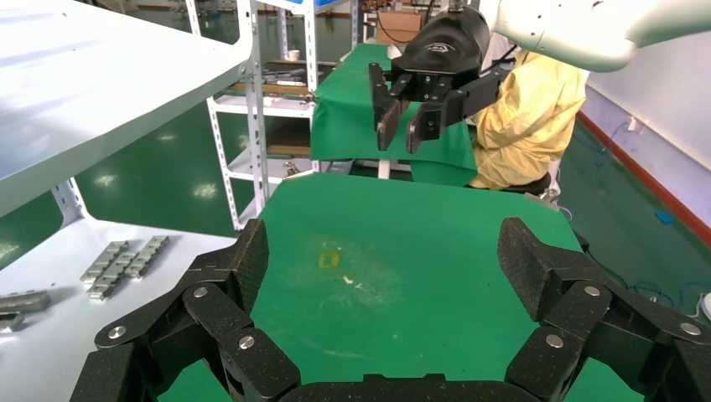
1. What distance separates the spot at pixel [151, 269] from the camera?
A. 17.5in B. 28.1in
B. 28.1in
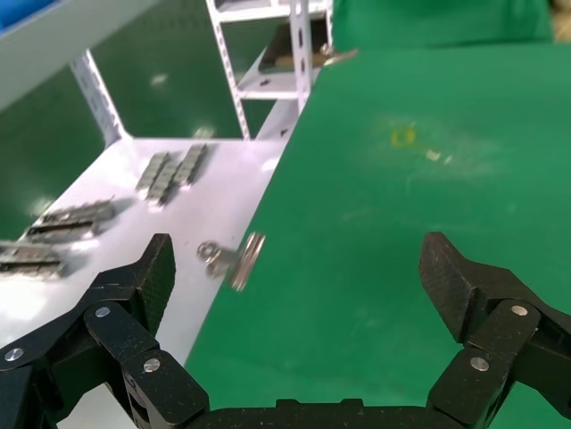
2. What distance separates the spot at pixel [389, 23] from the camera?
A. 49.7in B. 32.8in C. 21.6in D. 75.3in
A. 49.7in
